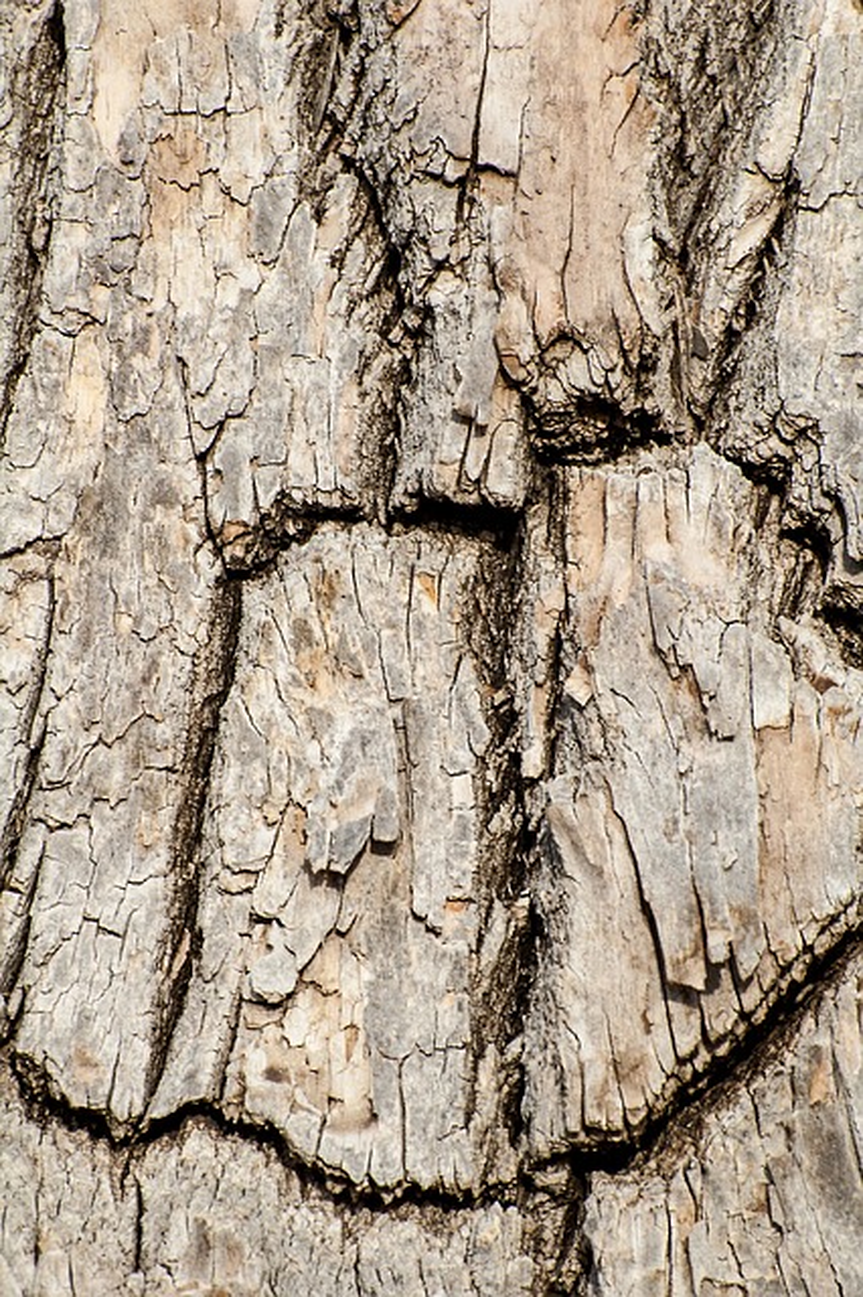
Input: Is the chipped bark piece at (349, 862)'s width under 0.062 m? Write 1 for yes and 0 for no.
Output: 0
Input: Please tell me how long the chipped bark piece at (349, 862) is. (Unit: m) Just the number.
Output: 0.190
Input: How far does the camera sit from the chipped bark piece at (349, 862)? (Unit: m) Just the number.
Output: 0.512
